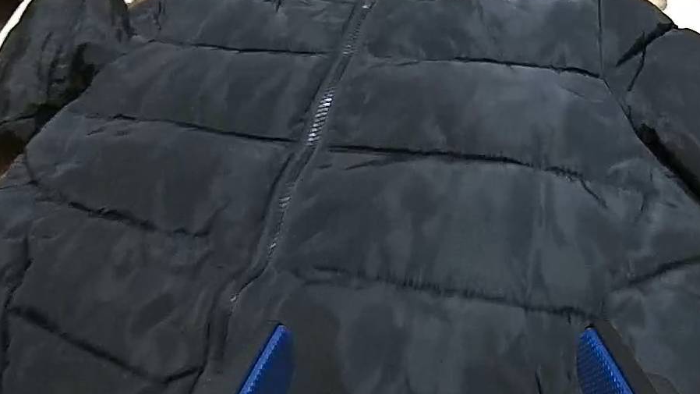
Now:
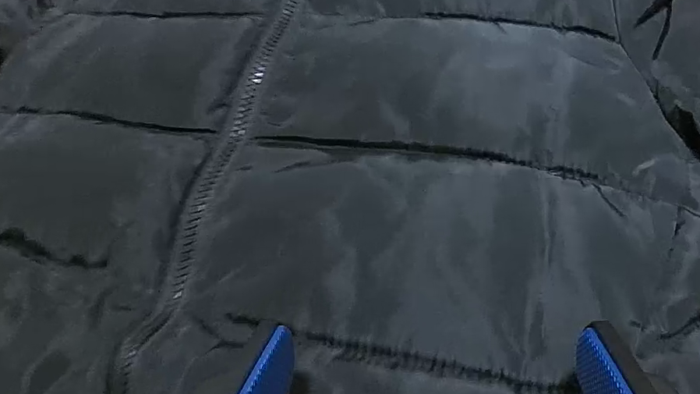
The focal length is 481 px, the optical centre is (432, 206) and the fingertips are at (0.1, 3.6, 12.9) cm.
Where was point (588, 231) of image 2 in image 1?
[575, 210]
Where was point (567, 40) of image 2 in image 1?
[562, 77]
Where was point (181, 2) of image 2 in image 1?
[257, 40]
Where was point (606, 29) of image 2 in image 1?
[592, 68]
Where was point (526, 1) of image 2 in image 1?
[532, 47]
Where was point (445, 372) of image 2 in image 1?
[473, 297]
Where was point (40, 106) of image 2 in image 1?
[137, 114]
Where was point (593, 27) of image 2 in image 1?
[582, 67]
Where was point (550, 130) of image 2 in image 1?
[547, 142]
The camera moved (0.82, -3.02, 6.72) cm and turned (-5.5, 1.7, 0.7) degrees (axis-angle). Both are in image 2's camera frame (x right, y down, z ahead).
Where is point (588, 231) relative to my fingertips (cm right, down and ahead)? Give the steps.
Same point in image 1: (575, 210)
Lens distortion: small
Corrected for the turn = (575, 210) rotated by (5.5, -1.7, -0.7) degrees = (560, 162)
Disparity in y = 162 - 231 = -69 px
Pixels from centre = 162 - 206 = -44 px
Depth = (focal length * move down - pixels from centre * move ahead) / disparity = (481 * (-3.02) - (-44) * 6.72) / (-69) = (-1452.62 - (-295.68)) / (-69) = -1156.94 / (-69) = 16.8 cm
Right of the camera ~ 5.6 cm
Down from the camera ~ 0.9 cm
Offset = (right, down, depth) - fingertips = (5.6, 0.9, 16.8) - (0.1, 3.6, 12.9) = (5.5, -2.7, 3.9) cm
If I closed now, would that point be between the fingertips? no
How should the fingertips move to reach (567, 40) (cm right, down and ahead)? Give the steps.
Same point in image 1: (562, 77)
Lens distortion: large, but it mostly cancels out here
Corrected for the turn = (562, 77) rotated by (5.5, -1.7, -0.7) degrees = (549, 26)
Disparity in x = 549 - 567 = -18 px
Pixels from centre = 549 - 432 = 117 px
Depth = (focal length * move right - pixels from centre * move ahead) / disparity = (481 * 0.82 - 117 * 6.72) / (-18) = (394.42 - 786.24) / (-18) = -391.82 / (-18) = 21.8 cm
Right of the camera ~ 6.5 cm
Down from the camera ~ -8.1 cm
Offset = (right, down, depth) - fingertips = (6.5, -8.1, 21.8) - (0.1, 3.6, 12.9) = (6.4, -11.7, 8.9) cm
If I closed now, would that point be between the fingertips? no
